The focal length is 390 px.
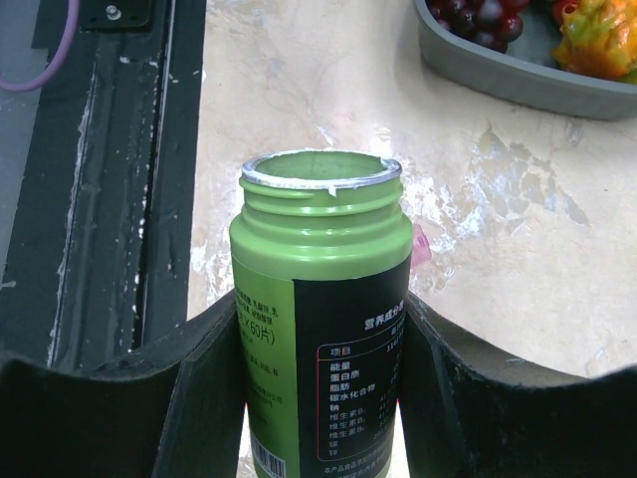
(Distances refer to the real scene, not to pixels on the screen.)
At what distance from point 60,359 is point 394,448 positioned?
26.5 centimetres

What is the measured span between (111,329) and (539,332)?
0.34 metres

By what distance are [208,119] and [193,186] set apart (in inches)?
2.62

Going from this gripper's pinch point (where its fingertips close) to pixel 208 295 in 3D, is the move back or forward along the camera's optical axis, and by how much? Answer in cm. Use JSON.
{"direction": "forward", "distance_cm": 17.0}

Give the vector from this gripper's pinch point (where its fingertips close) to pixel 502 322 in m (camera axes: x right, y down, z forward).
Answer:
(0.141, 0.043, 0.159)

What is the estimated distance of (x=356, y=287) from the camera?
0.09 metres

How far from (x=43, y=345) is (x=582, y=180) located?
468 millimetres

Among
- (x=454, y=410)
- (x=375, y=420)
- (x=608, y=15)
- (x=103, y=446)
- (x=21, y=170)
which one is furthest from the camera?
(x=21, y=170)

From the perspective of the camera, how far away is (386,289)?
92 millimetres

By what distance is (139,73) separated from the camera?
0.38 meters

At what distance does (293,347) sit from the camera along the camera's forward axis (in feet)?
0.30

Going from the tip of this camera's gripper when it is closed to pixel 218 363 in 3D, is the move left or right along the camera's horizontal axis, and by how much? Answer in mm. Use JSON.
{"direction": "left", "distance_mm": 24}

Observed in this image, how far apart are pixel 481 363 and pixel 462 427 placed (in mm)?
12

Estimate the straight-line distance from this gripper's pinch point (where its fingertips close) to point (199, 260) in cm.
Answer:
20.6

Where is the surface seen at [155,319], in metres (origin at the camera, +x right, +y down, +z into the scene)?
(-0.139, 0.060, 0.317)

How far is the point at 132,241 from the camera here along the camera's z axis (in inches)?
12.95

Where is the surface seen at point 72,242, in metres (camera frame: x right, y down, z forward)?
(-0.214, -0.002, 0.326)

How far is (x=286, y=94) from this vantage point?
1.212 ft

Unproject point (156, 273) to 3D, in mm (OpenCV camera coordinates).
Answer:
(-142, 24, 327)

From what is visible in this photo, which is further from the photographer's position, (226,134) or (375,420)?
(226,134)

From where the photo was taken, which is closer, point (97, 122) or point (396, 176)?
point (396, 176)

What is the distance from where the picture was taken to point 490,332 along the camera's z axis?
30.6cm

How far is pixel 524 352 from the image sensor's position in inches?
11.89

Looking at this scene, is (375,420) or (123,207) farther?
(123,207)

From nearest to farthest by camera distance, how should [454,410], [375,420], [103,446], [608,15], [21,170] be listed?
1. [103,446]
2. [454,410]
3. [375,420]
4. [608,15]
5. [21,170]

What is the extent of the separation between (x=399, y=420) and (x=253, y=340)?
233mm

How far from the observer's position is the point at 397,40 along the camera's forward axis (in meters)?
0.38
